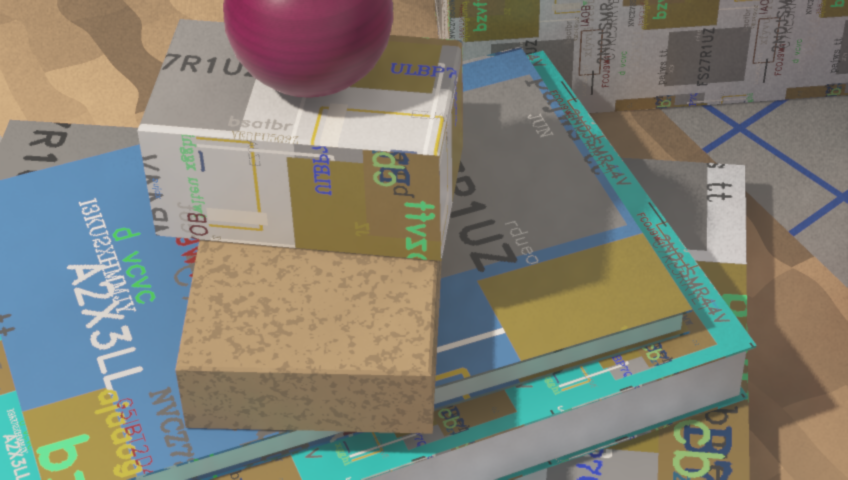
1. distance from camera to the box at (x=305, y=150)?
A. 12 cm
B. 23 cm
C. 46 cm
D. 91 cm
C. 46 cm
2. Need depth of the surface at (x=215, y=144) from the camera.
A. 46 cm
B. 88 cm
A. 46 cm
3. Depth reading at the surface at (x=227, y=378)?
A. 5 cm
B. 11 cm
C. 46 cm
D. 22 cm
C. 46 cm
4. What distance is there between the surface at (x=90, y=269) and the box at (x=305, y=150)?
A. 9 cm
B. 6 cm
A. 9 cm
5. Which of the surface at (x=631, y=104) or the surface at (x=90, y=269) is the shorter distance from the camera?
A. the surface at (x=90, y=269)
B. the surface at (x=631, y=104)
A. the surface at (x=90, y=269)
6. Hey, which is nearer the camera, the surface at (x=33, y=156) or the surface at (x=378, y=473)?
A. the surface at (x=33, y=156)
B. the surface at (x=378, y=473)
B. the surface at (x=378, y=473)
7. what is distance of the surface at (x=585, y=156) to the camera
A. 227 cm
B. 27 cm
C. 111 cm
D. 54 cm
D. 54 cm
